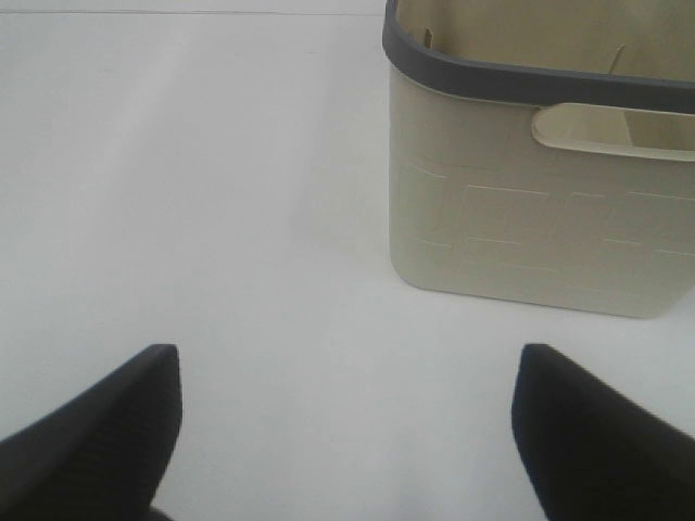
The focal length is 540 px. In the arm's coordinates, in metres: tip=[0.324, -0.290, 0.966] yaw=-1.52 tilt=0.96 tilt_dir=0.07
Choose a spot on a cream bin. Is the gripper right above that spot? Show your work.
Cream bin: at (522, 216)
Spot straight below the gripper: below the picture
Gap right in the picture ≈ 0.106 m
Gap up in the picture ≈ 0.153 m
Picture right, in the arm's axes = (cos(yaw), sin(yaw)) = (cos(-1.52), sin(-1.52)) = (0.051, -0.999)
Picture up, in the arm's axes = (-sin(yaw), cos(yaw)) = (0.999, 0.051)
Move = gap right × picture right + gap up × picture up = 0.106 × (0.051, -0.999) + 0.153 × (0.999, 0.051) = (0.158, -0.098) m
New position = tip + move = (0.324, -0.290) + (0.158, -0.098) = (0.482, -0.388) m
Length of the move = √(0.158² + (-0.098)²) = 0.186 m
Lined up (within 0.02 m)? 0.186 ≥ 0.02, so no
